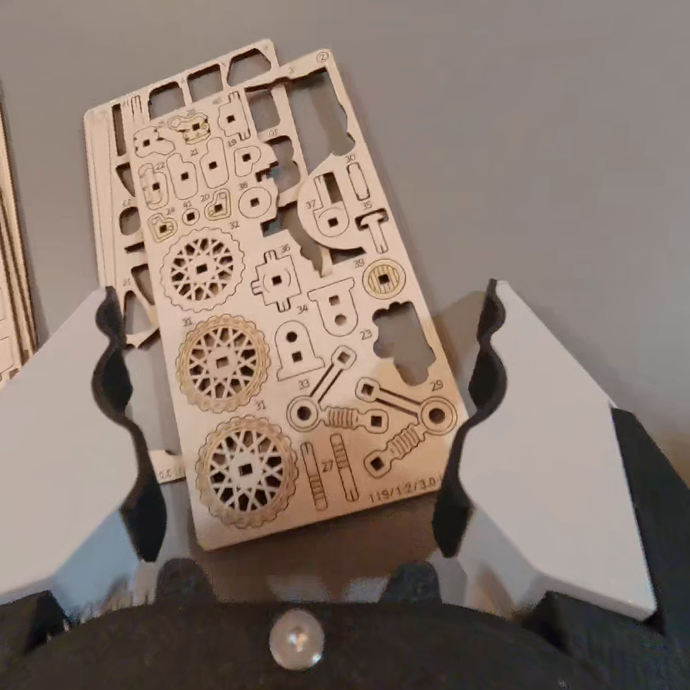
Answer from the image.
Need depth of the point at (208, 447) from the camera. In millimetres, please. approx. 147 millimeters
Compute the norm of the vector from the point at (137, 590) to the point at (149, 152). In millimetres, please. approx. 161 millimeters
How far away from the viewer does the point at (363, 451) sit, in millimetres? approx. 141 millimeters
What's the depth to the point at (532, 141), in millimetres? approx. 160 millimeters
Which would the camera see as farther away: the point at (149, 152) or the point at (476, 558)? the point at (149, 152)
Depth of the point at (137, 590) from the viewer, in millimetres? approx. 143 millimeters
